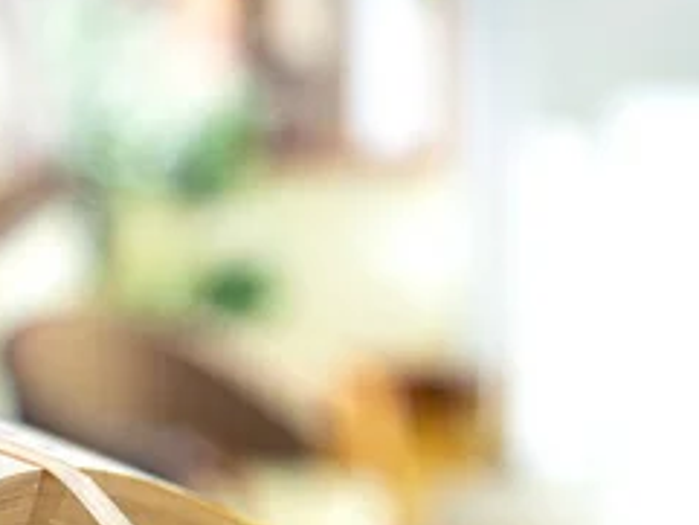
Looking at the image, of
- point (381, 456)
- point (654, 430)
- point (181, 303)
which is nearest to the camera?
point (654, 430)

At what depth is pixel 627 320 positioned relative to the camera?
3873 millimetres

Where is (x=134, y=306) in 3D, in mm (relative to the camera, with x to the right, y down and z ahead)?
(-818, 166, 6915)

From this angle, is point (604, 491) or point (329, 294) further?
point (329, 294)

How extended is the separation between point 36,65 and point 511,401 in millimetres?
1746

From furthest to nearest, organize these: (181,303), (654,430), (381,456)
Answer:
(181,303)
(381,456)
(654,430)

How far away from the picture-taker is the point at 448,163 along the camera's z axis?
7.47 metres

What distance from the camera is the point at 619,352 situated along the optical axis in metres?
3.99

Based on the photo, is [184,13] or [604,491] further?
[184,13]

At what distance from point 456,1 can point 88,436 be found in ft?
15.6

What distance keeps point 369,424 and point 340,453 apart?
1.04 meters

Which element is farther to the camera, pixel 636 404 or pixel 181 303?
pixel 181 303

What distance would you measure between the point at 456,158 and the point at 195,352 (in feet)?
12.1

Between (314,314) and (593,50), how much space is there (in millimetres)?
3256

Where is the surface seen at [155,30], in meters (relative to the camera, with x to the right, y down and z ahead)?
(-0.77, -0.92, 7.18)

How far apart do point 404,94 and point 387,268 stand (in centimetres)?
74

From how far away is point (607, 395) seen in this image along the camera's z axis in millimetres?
4112

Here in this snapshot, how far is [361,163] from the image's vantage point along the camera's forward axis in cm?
745

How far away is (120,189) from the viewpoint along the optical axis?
22.0 ft

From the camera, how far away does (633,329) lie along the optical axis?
151 inches

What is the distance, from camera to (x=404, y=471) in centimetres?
489

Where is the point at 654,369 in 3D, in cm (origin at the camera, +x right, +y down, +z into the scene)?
(61, 21, 365)

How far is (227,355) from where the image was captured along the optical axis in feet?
12.9
